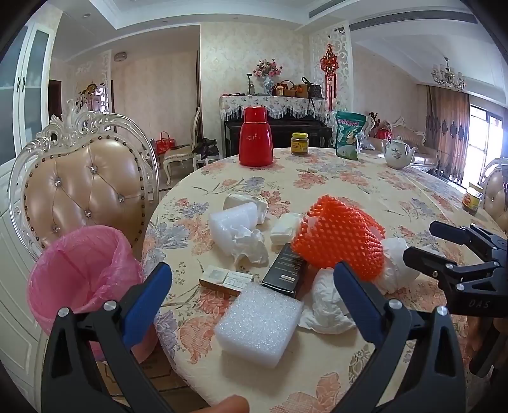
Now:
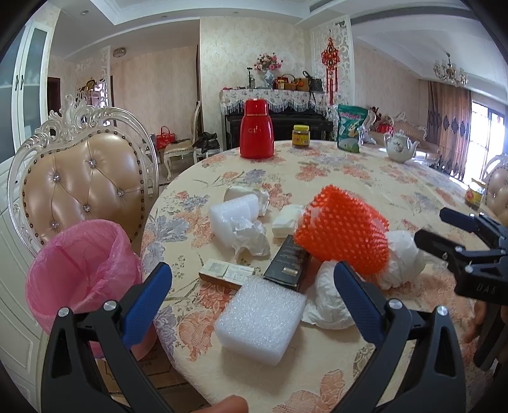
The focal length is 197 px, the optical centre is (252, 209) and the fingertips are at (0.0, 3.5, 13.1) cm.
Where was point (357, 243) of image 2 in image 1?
[353, 251]
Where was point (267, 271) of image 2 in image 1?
[265, 278]
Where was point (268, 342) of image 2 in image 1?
[265, 345]
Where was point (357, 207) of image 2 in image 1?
[352, 216]
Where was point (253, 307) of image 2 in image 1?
[251, 313]
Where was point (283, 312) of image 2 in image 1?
[280, 317]
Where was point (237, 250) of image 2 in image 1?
[237, 257]
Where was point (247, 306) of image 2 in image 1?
[246, 311]
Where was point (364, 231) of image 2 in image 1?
[360, 240]
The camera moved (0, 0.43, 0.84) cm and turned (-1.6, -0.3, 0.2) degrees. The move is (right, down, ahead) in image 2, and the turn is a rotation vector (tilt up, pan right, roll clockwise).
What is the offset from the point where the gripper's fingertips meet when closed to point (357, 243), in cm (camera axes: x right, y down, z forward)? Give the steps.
Same point in image 1: (353, 251)
Lens distortion: too large to triangulate
Estimated depth ≈ 19.1 cm
Right of the camera ≈ 11.5 cm
Down from the camera ≈ 3.7 cm
Offset = (right, down, depth) - fingertips = (11.5, 3.7, 19.1) - (0.0, 3.5, 13.1) = (11.5, 0.2, 6.0) cm
Between the fingers? no
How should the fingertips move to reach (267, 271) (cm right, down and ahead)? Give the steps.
Same point in image 1: (265, 278)
Lens distortion: small
Corrected for the turn = (265, 278) rotated by (1.6, 0.3, -0.2) degrees = (266, 272)
Disparity in x = 266 - 267 = -1 px, too small to triangulate
Estimated depth ≈ 20.8 cm
Right of the camera ≈ 1.6 cm
Down from the camera ≈ 6.9 cm
Offset = (right, down, depth) - fingertips = (1.6, 6.9, 20.8) - (0.0, 3.5, 13.1) = (1.6, 3.4, 7.7) cm
Between the fingers? no
